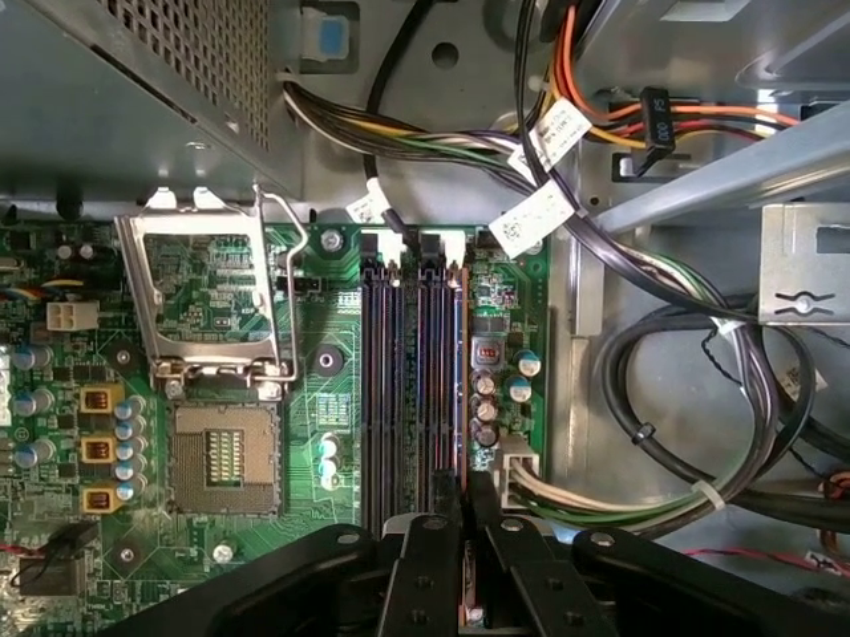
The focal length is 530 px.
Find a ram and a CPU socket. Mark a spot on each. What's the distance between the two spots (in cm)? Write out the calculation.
Ram: at (461, 385), depth: about 18.6 cm
CPU socket: at (227, 458), depth: about 19.3 cm
Offset across the image: about 9.0 cm
Depth offset = 19.3 - 18.6 = 0.7 cm
Distance = sqrt(offset across the image^2 + depth offset^2) = sqrt(9.0^2 + 0.7^2) = 9.0 cm
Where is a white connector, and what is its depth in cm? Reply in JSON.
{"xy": [517, 467], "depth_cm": 17.0}
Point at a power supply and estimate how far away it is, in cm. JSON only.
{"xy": [134, 80], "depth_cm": 8.5}
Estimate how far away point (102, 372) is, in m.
0.191
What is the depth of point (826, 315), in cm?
14.8
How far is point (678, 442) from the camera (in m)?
0.207
